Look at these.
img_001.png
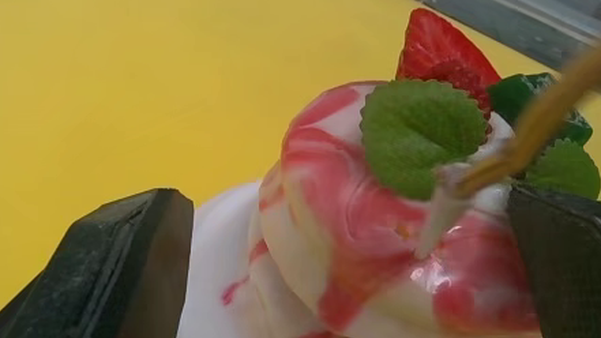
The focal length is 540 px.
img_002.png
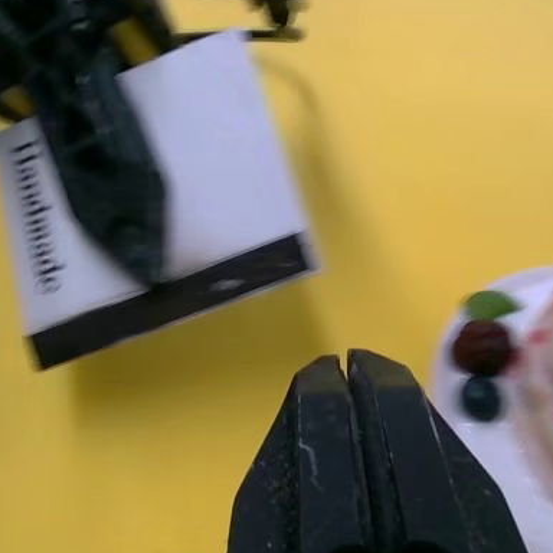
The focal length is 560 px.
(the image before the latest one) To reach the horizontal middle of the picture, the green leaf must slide left.
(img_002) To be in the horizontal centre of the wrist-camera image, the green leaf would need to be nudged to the left.
